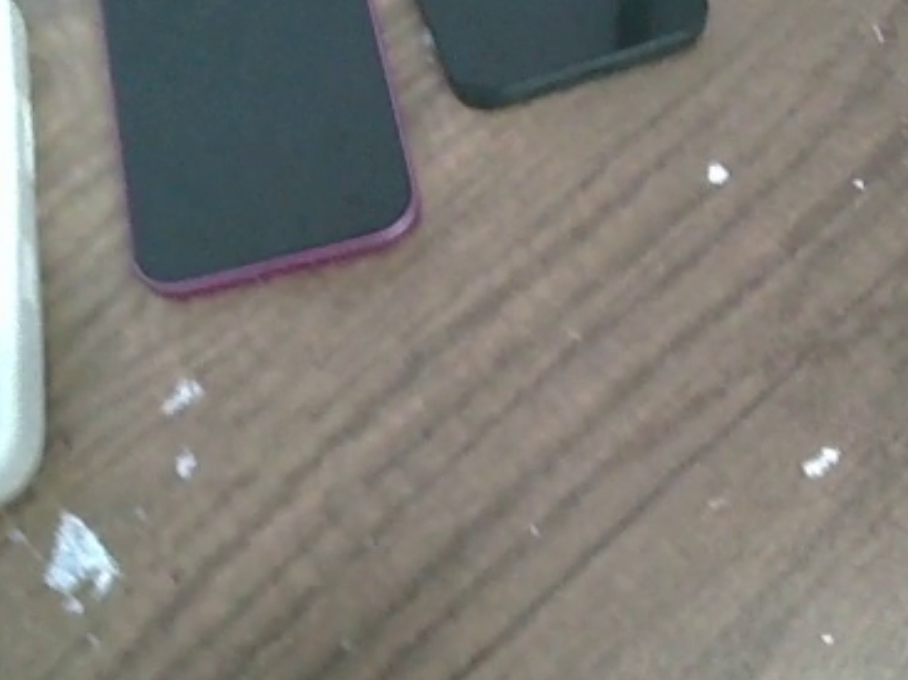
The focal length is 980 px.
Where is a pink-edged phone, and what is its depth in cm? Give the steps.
Pixel: (254, 98)
Opposite edges: (112, 78), (373, 16)
Span in pixels = √((373 − 112)² + (78 − 16)²) = 268 px
Physical span ≈ 6.9 cm
Distance = focal length × physical span / span in pixels = 980 × 6.9 / 268 = 25.2 cm
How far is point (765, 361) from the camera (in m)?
0.23
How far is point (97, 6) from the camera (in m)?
0.27
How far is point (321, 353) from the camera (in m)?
0.23
